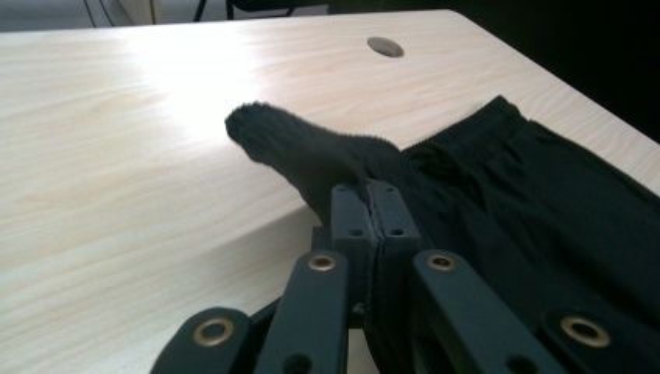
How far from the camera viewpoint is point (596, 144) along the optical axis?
0.400 metres

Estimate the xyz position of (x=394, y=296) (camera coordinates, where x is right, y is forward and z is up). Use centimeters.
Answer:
(1.5, 8.1, -2.6)

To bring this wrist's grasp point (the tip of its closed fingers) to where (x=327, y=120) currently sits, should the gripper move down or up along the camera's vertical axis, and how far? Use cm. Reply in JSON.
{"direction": "up", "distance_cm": 6.7}

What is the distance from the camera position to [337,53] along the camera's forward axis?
1.266 feet

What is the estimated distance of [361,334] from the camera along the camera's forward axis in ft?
0.609

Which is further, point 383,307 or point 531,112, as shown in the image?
point 531,112

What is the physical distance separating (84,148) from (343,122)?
0.195m

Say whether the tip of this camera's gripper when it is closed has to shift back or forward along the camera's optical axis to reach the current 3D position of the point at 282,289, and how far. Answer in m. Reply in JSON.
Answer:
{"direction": "forward", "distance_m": 0.078}

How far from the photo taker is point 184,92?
28.0 cm

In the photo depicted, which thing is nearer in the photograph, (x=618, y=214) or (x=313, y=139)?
(x=313, y=139)

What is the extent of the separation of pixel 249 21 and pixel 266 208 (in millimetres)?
268

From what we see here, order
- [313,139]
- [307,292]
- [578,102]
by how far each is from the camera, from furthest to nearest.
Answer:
[578,102]
[313,139]
[307,292]

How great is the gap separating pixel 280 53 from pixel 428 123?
0.171 m

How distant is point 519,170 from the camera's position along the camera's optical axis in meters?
0.306

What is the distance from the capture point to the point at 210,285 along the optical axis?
183 millimetres

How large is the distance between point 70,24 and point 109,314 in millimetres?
1464

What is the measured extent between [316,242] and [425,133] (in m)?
0.262

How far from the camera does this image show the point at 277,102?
11.86 inches

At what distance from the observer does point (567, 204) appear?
0.942ft

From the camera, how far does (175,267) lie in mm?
185

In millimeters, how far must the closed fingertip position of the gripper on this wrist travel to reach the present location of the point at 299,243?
107

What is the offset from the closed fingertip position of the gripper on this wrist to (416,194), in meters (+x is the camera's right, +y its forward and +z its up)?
(0.052, 0.130, 0.003)

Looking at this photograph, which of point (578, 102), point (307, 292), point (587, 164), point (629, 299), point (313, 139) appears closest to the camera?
point (307, 292)

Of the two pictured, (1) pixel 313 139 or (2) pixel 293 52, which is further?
(2) pixel 293 52

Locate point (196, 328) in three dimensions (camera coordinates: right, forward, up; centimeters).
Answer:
(-2.3, 5.8, -2.4)

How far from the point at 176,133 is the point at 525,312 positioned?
0.265 metres

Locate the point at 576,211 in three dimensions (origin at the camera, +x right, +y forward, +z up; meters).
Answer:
(0.208, 0.283, -0.020)
